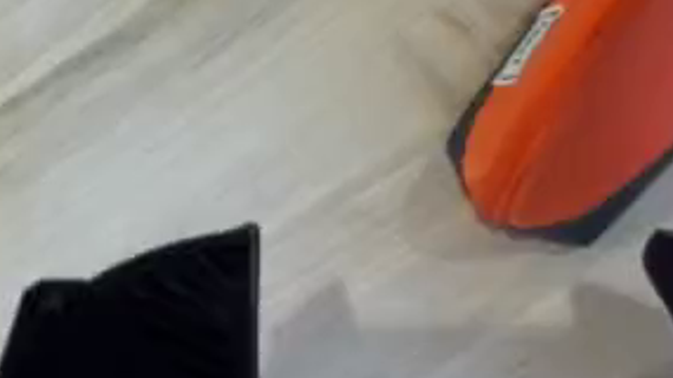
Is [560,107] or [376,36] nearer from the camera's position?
[560,107]

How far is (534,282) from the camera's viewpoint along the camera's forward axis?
0.377 meters

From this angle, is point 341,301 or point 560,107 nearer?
point 560,107

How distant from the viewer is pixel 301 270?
1.287 feet

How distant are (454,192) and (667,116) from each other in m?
0.094

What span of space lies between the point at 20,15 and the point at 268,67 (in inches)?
5.53

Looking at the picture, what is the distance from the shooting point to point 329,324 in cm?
38.5

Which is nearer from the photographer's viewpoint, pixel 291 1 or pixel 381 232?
pixel 381 232

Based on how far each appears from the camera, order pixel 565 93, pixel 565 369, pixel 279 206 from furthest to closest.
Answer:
1. pixel 279 206
2. pixel 565 369
3. pixel 565 93

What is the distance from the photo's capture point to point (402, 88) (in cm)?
40.4

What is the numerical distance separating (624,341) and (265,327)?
15.2cm

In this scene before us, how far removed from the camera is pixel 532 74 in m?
0.320

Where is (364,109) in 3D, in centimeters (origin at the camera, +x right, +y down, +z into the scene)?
(1.3, -3.7, 40.4)

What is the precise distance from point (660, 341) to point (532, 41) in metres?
0.135

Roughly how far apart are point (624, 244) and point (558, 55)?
0.106m

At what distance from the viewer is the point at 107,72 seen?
0.428 metres

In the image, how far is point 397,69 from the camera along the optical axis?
40.6 centimetres

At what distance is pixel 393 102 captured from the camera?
1.321 ft

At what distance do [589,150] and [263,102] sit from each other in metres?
0.159

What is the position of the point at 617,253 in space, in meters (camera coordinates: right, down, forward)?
(0.118, 0.027, 0.375)

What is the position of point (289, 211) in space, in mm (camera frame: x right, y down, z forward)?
(-22, 10, 399)

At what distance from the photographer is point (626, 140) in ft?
1.079

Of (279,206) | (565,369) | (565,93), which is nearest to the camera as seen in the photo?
(565,93)
